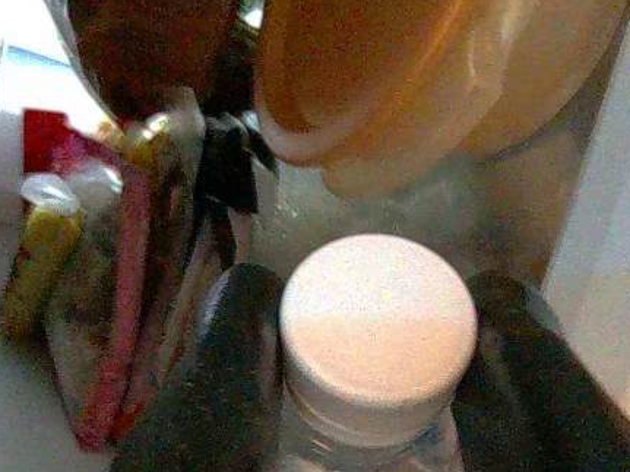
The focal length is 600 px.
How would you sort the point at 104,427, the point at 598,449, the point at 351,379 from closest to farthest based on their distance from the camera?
the point at 598,449 < the point at 351,379 < the point at 104,427

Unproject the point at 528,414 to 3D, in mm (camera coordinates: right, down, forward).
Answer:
(24, 20, 66)

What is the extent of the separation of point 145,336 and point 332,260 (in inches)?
10.49

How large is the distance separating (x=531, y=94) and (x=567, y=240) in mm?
39

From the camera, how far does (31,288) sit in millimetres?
387

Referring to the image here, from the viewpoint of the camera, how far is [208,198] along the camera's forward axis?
0.341m

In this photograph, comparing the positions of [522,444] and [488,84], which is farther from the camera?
[488,84]

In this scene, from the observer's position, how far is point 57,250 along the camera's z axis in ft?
1.201

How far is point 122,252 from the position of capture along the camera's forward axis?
0.322m

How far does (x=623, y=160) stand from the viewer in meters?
0.143

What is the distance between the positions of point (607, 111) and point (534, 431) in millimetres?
111

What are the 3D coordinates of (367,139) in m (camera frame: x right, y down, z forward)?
(0.014, -0.025, 0.159)

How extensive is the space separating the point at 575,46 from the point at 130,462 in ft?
0.469

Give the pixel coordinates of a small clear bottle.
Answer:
[376,364]

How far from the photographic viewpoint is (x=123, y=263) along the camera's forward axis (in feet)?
1.049

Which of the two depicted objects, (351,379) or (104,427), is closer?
(351,379)

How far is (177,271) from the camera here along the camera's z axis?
13.10 inches

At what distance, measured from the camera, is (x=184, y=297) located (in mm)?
340
